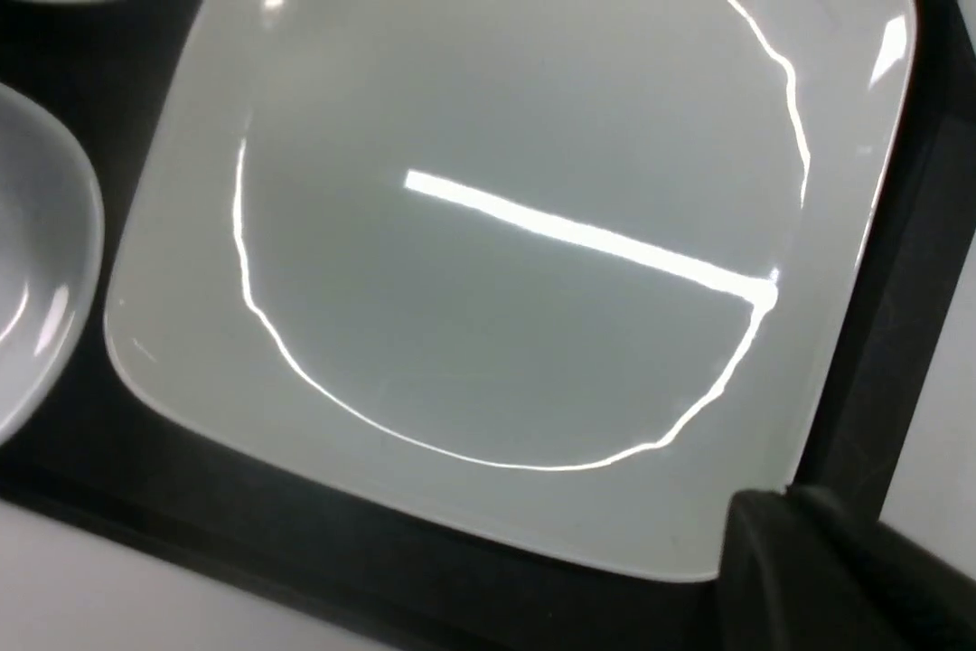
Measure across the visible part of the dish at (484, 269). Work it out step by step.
Real size ≈ 25.9 cm
Edges: (162, 119), (843, 310)
Size in the image = √((843 - 162)² + (310 - 119)²) = 707 px
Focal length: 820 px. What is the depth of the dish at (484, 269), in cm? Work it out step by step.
Depth = focal length × real size / size in the image = 820 × 25.9 / 707 = 30.0 cm
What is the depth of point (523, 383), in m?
0.300
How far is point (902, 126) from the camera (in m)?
0.315
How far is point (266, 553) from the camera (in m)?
0.286
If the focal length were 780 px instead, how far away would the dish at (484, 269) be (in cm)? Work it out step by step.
Depth = focal length × real size / size in the image = 780 × 25.9 / 707 = 28.6 cm
